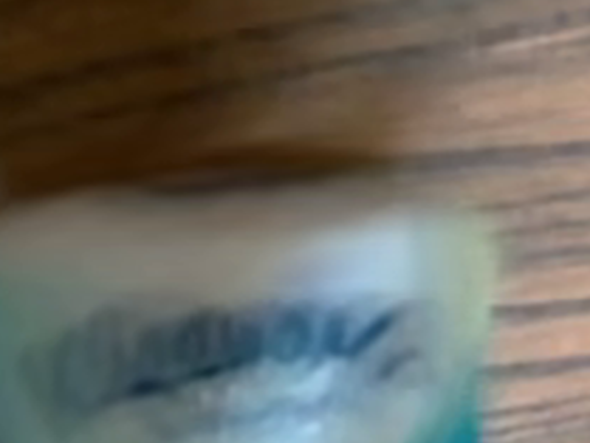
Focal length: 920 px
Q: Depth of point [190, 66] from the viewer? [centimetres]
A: ~9cm
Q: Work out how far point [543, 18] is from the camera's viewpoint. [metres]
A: ~0.10m
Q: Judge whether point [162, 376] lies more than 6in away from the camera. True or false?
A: false
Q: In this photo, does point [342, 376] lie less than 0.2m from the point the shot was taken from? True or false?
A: true
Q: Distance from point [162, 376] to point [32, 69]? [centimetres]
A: ~3cm
